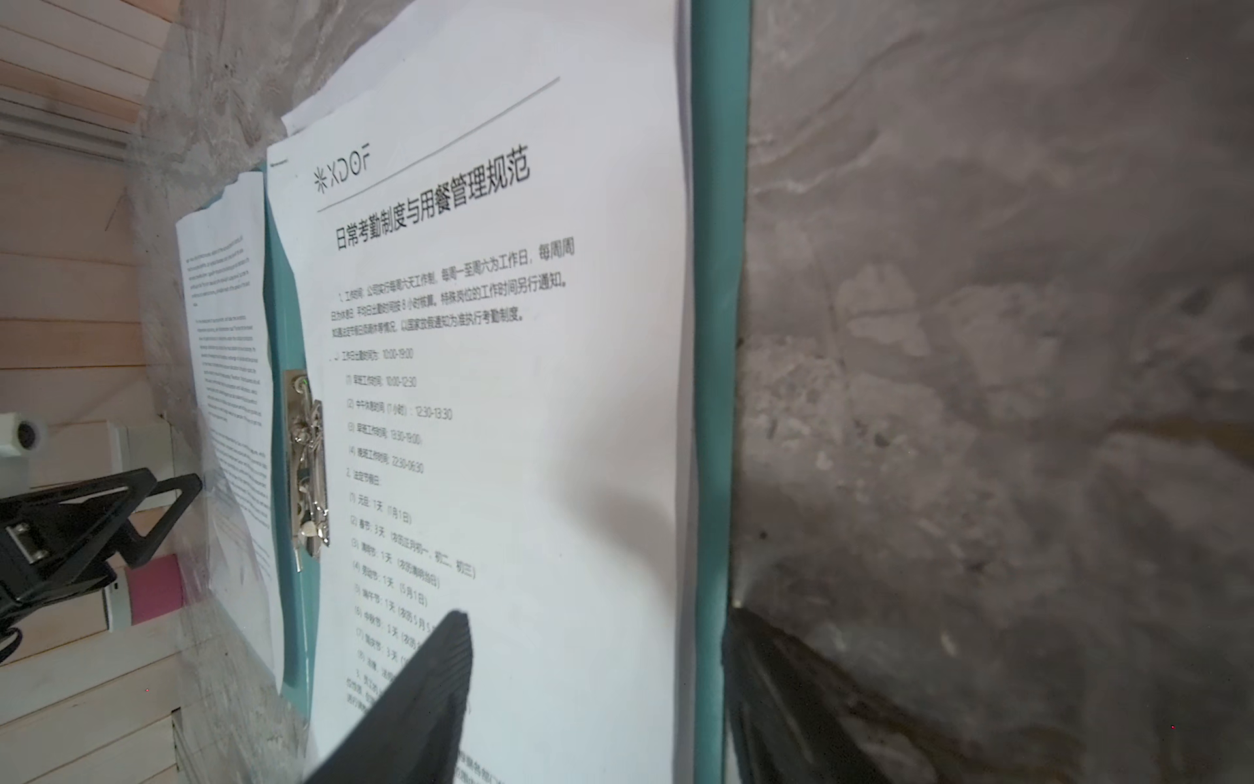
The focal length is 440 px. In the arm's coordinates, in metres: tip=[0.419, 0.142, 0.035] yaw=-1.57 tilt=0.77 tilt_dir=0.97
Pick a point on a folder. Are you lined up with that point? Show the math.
Folder: at (718, 270)
Where the gripper would land if lowered straight down: (639, 596)
Offset right in the picture: about 0.019 m
Offset up in the picture: about 0.073 m
Picture right, in the arm's axes = (cos(yaw), sin(yaw)) = (cos(-1.57), sin(-1.57)) = (0.001, -1.000)
Picture up, in the arm's axes = (-sin(yaw), cos(yaw)) = (1.000, 0.001)
Move = offset right * picture right + offset up * picture up = 0.019 * (0.001, -1.000) + 0.073 * (1.000, 0.001) = (0.073, -0.019) m
New position = tip + move = (0.419, 0.142) + (0.073, -0.019) = (0.492, 0.123) m
Distance to move = sqrt(0.073^2 + (-0.019)^2) = 0.075 m
Lined up (within 0.02 m)? 0.075 >= 0.02, so no
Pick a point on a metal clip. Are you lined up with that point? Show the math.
Metal clip: at (304, 462)
Where the gripper would land if lowered straight down: (639, 596)
Offset right in the picture: about -0.201 m
Offset up in the picture: about 0.005 m
Picture right, in the arm's axes = (cos(yaw), sin(yaw)) = (cos(-1.57), sin(-1.57)) = (0.001, -1.000)
Picture up, in the arm's axes = (-sin(yaw), cos(yaw)) = (1.000, 0.001)
Move = offset right * picture right + offset up * picture up = -0.201 * (0.001, -1.000) + 0.005 * (1.000, 0.001) = (0.005, 0.201) m
New position = tip + move = (0.419, 0.142) + (0.005, 0.201) = (0.424, 0.343) m
Distance to move = sqrt(0.005^2 + 0.201^2) = 0.201 m
Lined up (within 0.02 m)? 0.201 >= 0.02, so no
